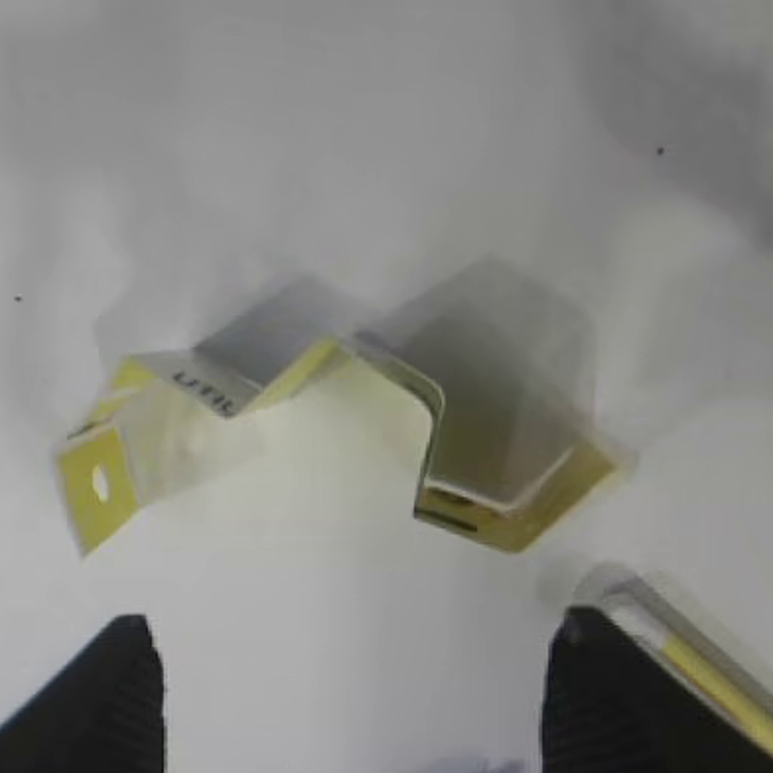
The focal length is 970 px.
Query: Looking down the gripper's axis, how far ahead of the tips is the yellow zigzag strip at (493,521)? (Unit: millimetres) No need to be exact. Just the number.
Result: 68
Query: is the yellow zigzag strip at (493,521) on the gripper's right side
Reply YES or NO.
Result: YES
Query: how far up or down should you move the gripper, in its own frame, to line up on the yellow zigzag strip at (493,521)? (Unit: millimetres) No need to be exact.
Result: 22 down
